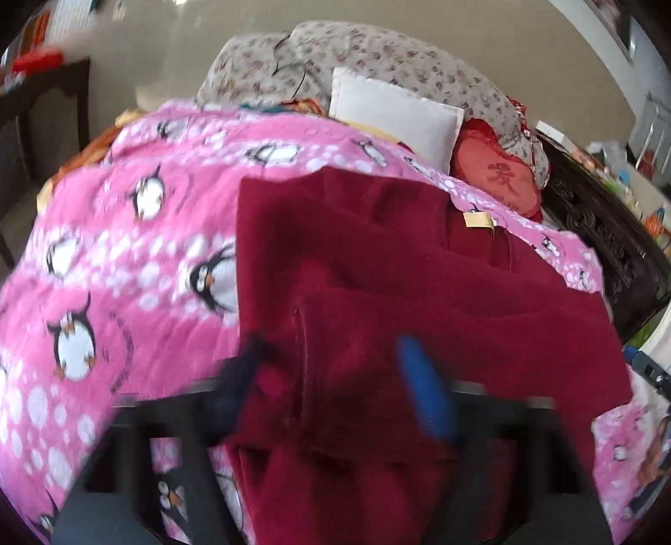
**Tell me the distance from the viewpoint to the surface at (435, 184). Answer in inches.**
About 14.1 in

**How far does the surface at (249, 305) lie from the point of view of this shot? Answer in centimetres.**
About 12.6 cm

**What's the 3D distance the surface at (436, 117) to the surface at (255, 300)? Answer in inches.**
About 29.6 in

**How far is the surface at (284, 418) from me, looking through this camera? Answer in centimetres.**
About 10.3 cm

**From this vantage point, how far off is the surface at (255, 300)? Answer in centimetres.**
About 12.6 cm

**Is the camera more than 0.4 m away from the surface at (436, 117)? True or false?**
True

